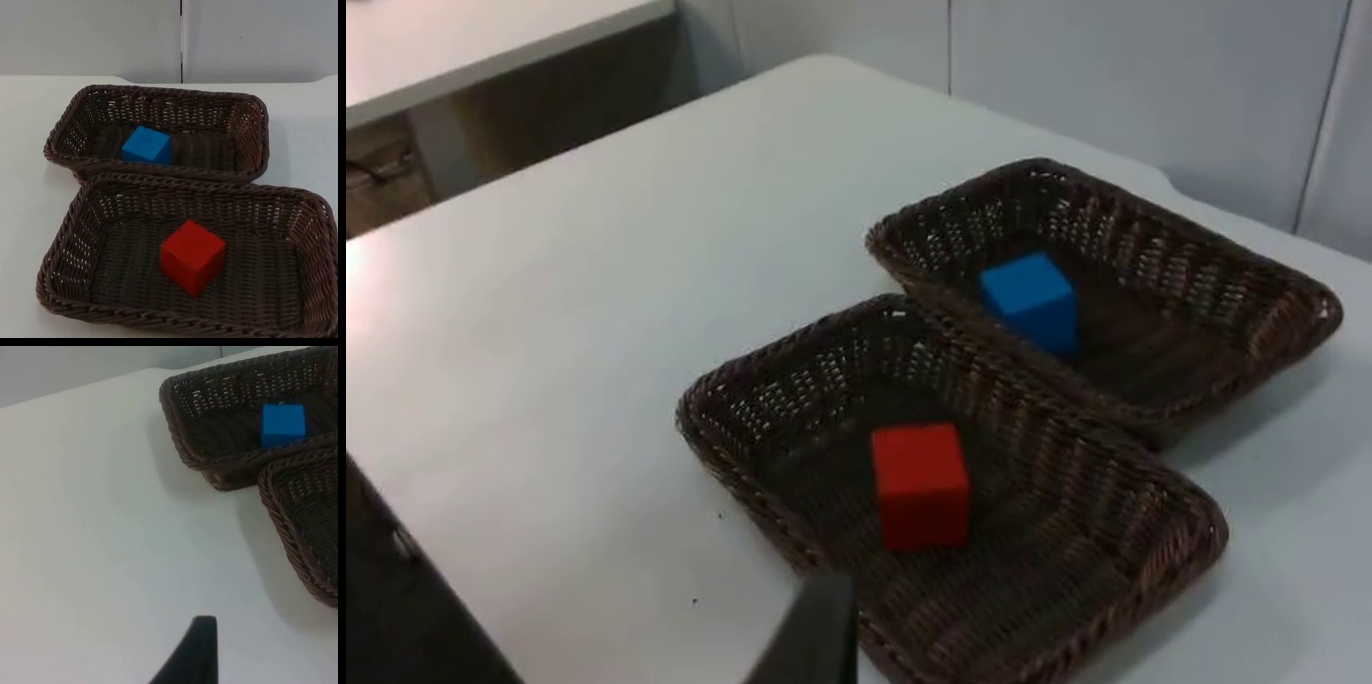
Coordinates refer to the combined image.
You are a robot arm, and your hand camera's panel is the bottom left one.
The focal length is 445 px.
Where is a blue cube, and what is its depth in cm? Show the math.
Position in the image: (283, 425)
Edge pixels: (261, 426), (305, 426)
Size in pixels = 305 - 261 = 44 px
Physical size ≈ 5.1 cm
Distance from the camera = focal length × physical size / size in pixels = 445 × 5.1 / 44 = 51.6 cm
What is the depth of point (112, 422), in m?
0.656
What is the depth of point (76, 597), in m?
0.464
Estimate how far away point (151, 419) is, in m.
0.656
